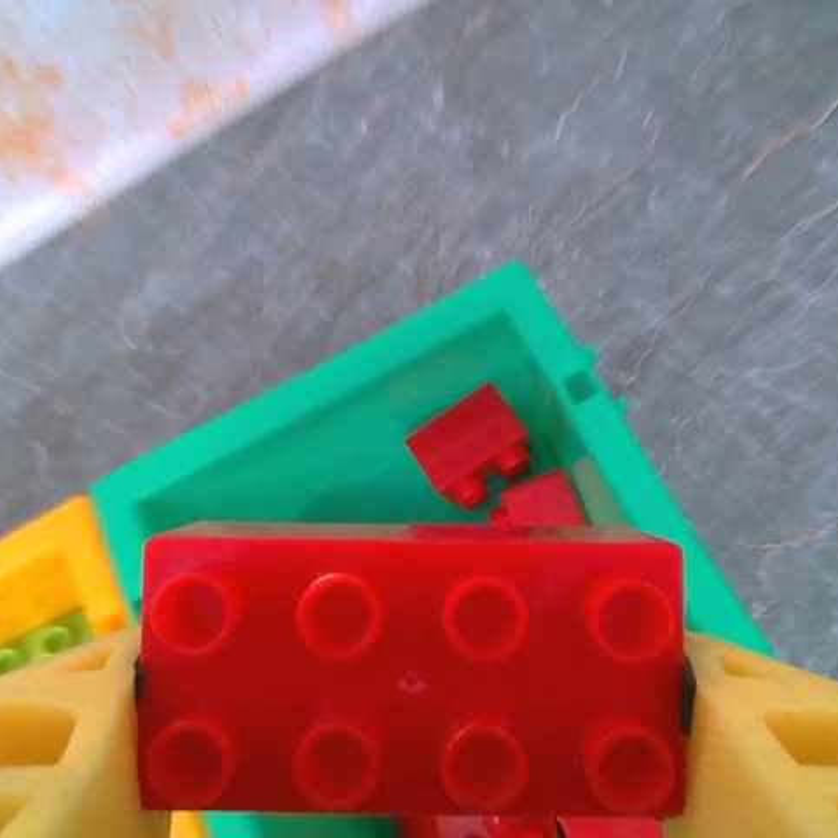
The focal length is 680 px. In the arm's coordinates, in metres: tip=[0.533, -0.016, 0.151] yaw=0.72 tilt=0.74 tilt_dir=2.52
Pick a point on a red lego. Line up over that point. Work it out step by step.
Red lego: pixel (412, 669)
Going straight down, the gripper lands at: (427, 670)
Error right in the image ≈ 0.003 m
Error up in the image ≈ 0.002 m
Image right, in the arm's axes = (cos(yaw), sin(yaw)) = (cos(0.72), sin(0.72)) = (0.752, 0.659)
Image up, in the arm's axes = (-sin(yaw), cos(yaw)) = (-0.659, 0.752)
Move = error right · image right + error up · image up = 0.003 · (0.752, 0.659) + 0.002 · (-0.659, 0.752) = (0.001, 0.003) m
Target = tip + move = (0.533, -0.016) + (0.001, 0.003) = (0.534, -0.013) m
Distance to move = √(0.001² + 0.003²) = 0.003 m
Lined up to begin with (within 0.02 m)? 0.003 < 0.02, so yes
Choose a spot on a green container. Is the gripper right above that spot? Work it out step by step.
Green container: pixel (330, 439)
Going straight down, the gripper lands at: (427, 670)
Error right in the image ≈ -0.039 m
Error up in the image ≈ 0.049 m
Image right, in the arm's axes = (cos(yaw), sin(yaw)) = (cos(0.72), sin(0.72)) = (0.752, 0.659)
Image up, in the arm's axes = (-sin(yaw), cos(yaw)) = (-0.659, 0.752)
Move = error right · image right + error up · image up = -0.039 · (0.752, 0.659) + 0.049 · (-0.659, 0.752) = (-0.062, 0.011) m
Target = tip + move = (0.533, -0.016) + (-0.062, 0.011) = (0.471, -0.005) m
Distance to move = √((-0.062)² + 0.011²) = 0.063 m
Lined up (within 0.02 m)? 0.063 ≥ 0.02, so no
